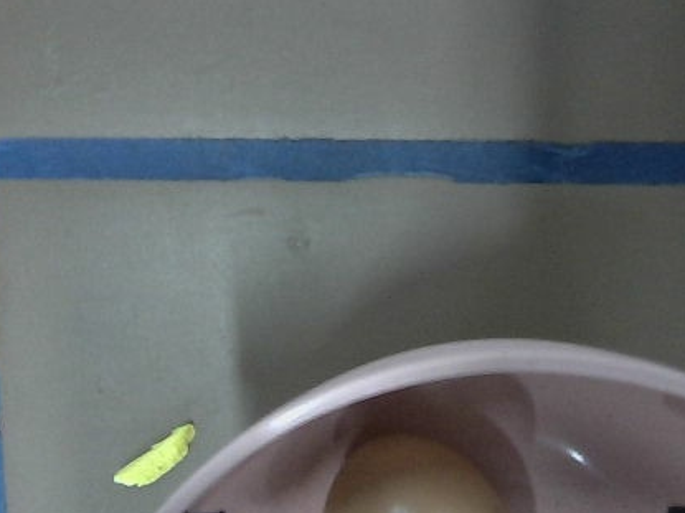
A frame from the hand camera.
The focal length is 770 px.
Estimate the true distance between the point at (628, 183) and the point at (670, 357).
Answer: 4.4cm
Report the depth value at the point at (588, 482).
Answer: 17.8cm
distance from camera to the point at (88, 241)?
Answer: 19.1cm
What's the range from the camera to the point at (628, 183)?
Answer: 17.7cm
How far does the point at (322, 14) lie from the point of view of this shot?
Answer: 17.7cm
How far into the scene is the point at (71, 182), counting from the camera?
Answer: 18.9cm
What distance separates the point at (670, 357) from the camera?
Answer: 18.2cm
